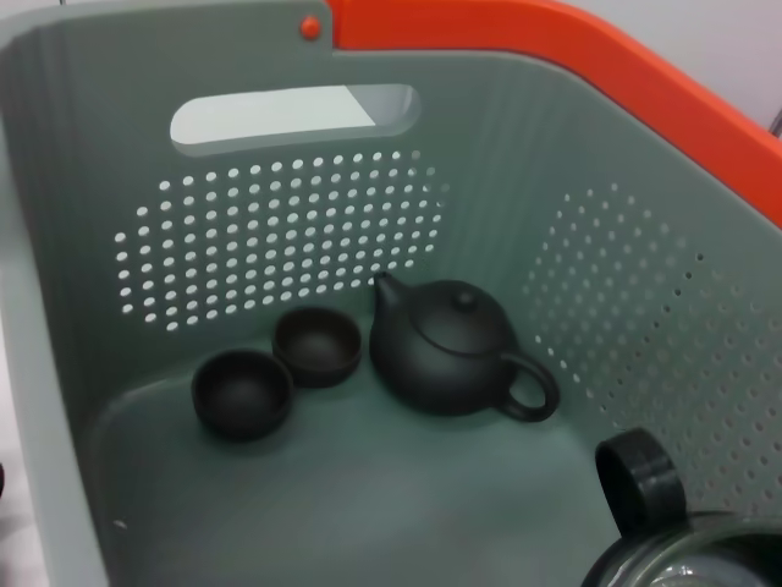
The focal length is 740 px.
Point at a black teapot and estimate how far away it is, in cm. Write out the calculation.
Position in the image: (444, 347)
Edges: (460, 413), (471, 285)
Size in pixels = √((471 - 460)² + (413 - 285)²) = 128 px
Physical size ≈ 6.9 cm
Distance = focal length · physical size / size in pixels = 740 · 6.9 / 128 = 39.9 cm
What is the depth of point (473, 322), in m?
0.384
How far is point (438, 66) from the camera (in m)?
0.340
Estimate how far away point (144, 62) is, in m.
0.274
